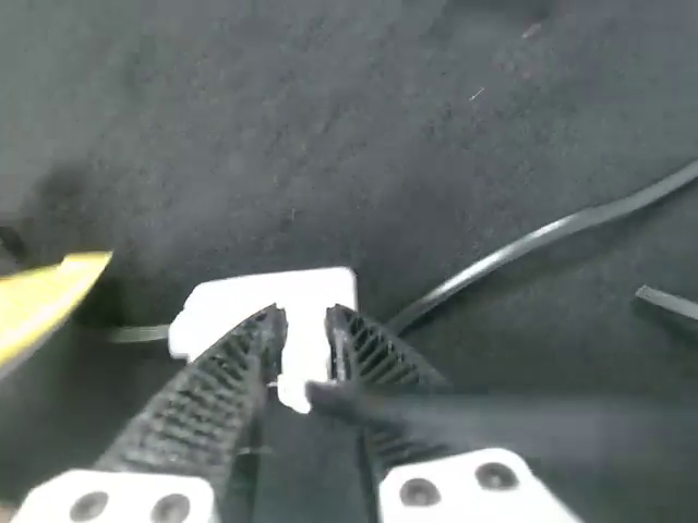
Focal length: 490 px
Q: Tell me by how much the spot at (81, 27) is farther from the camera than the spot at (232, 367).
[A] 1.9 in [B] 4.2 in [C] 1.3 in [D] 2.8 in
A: [D] 2.8 in
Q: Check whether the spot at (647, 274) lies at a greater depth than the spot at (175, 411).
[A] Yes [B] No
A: [A] Yes
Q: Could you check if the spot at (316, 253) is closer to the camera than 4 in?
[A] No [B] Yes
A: [A] No
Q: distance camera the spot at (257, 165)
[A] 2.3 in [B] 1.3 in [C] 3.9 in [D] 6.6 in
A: [D] 6.6 in
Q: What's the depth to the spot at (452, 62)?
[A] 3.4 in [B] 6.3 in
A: [B] 6.3 in
